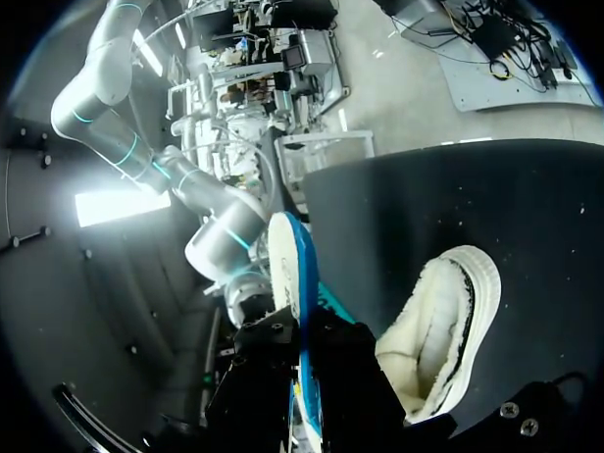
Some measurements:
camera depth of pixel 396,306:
29 cm
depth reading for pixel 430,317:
19 cm
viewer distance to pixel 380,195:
28 cm
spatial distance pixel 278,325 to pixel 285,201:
122 cm
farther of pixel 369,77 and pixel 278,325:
Pixel 369,77
